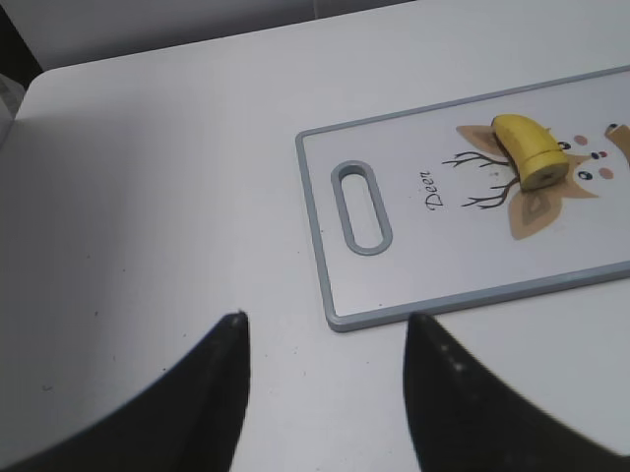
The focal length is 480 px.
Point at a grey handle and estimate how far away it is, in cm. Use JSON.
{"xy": [348, 167], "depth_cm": 44.9}
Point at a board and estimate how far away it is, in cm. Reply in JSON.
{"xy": [469, 241], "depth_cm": 38.2}
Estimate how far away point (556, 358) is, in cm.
32.3
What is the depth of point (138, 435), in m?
0.070
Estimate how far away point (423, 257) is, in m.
0.378
